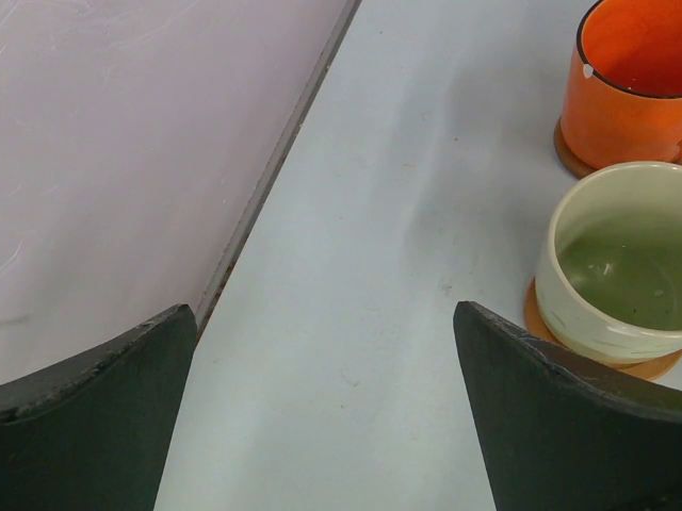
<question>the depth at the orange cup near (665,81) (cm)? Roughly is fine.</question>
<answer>Its depth is about 31 cm.</answer>
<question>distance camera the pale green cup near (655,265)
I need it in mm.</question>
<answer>Close to 275 mm.</answer>
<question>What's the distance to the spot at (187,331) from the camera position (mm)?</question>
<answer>I'd estimate 141 mm.</answer>
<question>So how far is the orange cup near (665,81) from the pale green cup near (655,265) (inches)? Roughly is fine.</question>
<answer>My estimate is 5 in.</answer>
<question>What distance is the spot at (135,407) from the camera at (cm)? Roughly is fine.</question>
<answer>It's about 10 cm away.</answer>
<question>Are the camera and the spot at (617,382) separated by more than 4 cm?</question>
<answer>Yes.</answer>
